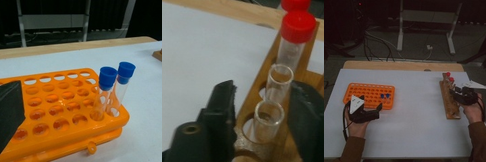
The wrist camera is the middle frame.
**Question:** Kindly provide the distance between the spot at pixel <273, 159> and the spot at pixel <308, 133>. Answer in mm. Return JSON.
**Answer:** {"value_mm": 45}

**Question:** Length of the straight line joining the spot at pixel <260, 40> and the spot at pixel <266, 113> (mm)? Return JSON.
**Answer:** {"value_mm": 227}

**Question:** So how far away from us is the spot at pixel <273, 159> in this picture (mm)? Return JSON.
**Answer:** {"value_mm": 113}

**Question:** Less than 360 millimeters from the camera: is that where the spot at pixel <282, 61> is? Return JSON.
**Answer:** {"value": true}

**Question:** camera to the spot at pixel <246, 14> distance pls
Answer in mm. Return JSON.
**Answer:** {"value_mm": 407}

